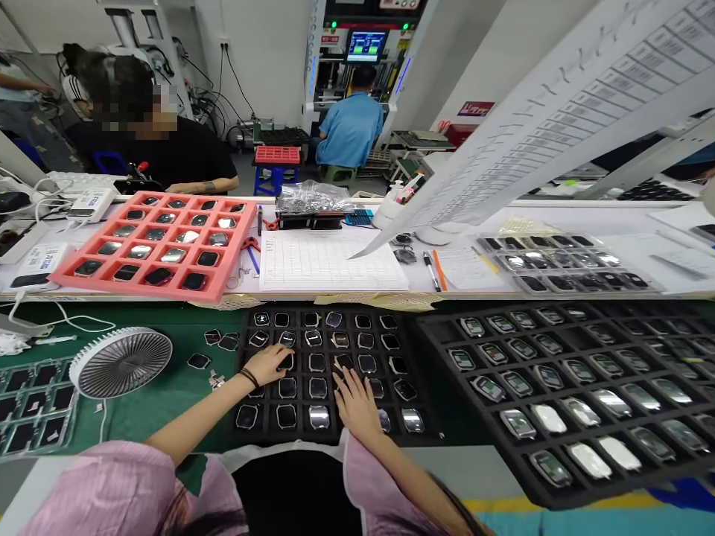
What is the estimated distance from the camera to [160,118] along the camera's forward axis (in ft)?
2.20

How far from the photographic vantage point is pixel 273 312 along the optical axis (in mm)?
623

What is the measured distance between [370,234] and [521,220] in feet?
1.48

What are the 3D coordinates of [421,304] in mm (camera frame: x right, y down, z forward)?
(134, 109, 600)

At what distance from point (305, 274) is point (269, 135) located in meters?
2.36

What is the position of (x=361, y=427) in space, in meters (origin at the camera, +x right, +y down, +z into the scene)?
(0.006, 0.401, 0.469)

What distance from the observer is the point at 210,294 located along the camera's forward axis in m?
0.36

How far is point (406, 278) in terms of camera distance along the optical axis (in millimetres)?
549

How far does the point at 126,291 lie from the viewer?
1.077 feet

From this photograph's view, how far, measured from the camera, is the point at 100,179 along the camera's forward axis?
0.94 meters

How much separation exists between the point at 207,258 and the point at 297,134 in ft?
7.62

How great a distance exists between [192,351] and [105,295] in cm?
29.1

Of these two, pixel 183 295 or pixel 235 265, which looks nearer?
pixel 183 295

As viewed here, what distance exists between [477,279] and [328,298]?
32.1 centimetres

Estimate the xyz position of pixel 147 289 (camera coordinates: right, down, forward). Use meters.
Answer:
(-0.365, 0.052, 0.335)

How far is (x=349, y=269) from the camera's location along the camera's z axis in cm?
52.5

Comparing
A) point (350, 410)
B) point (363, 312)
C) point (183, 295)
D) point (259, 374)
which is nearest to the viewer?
point (183, 295)

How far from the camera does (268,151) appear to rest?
186.5 cm

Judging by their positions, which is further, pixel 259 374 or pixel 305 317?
pixel 305 317

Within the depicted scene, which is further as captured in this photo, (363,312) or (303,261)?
(363,312)

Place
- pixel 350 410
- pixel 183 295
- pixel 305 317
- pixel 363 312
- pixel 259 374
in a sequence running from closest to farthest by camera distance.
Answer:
pixel 183 295
pixel 259 374
pixel 350 410
pixel 305 317
pixel 363 312

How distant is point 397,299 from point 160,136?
103.8 cm

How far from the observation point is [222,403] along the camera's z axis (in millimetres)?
324
